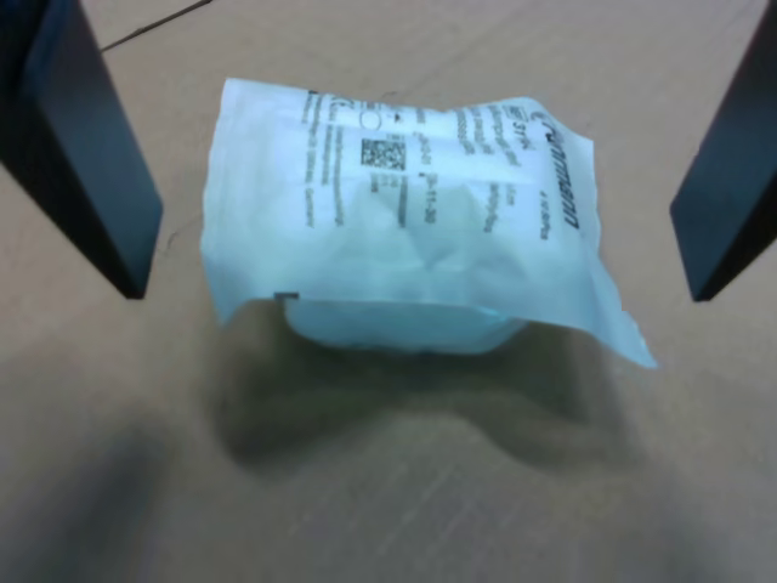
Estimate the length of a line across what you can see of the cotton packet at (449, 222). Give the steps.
Actual size: about 7.8 cm
Opposite edges: (203, 206), (600, 233)
Size in pixels = sqrt((600 - 203)^2 + (233 - 206)^2) = 398 px
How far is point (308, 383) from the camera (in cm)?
14.8
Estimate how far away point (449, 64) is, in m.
0.227
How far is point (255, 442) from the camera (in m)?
0.139
